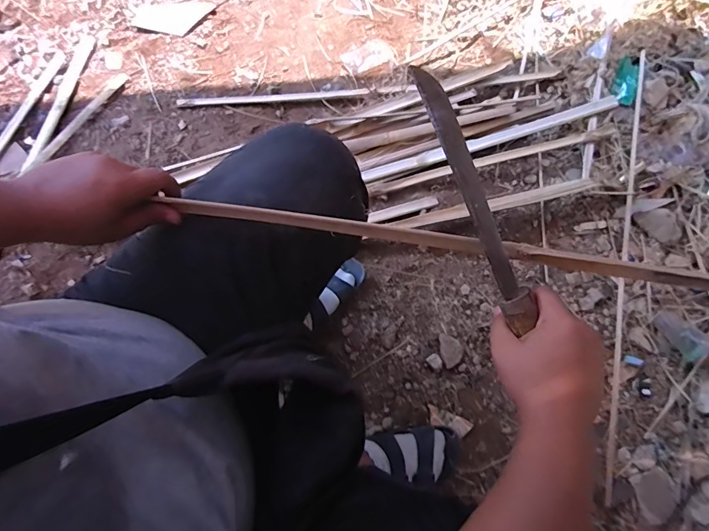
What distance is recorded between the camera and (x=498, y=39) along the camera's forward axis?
39.07 inches

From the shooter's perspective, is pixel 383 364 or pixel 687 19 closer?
pixel 383 364

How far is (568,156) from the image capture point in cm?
90.1

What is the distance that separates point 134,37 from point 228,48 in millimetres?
223

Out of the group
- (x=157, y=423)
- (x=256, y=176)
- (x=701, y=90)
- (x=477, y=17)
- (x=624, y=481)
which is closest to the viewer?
(x=157, y=423)

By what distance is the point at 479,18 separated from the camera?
3.310 feet

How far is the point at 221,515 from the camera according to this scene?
1.017 ft

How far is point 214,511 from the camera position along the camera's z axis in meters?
0.308

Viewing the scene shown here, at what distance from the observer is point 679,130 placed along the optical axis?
0.848 metres

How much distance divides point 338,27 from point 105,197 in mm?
858

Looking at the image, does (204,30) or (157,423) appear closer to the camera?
(157,423)

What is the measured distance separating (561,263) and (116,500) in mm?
393

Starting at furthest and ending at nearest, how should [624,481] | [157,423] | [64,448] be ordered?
[624,481] > [157,423] > [64,448]

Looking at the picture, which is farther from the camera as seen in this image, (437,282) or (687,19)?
(687,19)

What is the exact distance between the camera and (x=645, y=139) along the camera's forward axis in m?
0.857

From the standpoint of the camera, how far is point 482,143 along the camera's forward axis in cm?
88.7

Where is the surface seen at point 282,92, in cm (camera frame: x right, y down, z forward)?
(-16.6, -40.6, 96.6)

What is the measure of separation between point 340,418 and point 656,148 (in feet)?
2.970

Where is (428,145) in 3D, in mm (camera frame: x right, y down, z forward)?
(162, -261, 882)

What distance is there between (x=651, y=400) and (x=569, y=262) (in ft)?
1.924

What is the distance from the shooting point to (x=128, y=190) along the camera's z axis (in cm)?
39.4

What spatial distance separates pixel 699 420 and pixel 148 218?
3.165ft

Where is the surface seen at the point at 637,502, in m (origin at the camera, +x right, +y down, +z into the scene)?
(0.490, 0.409, 0.700)
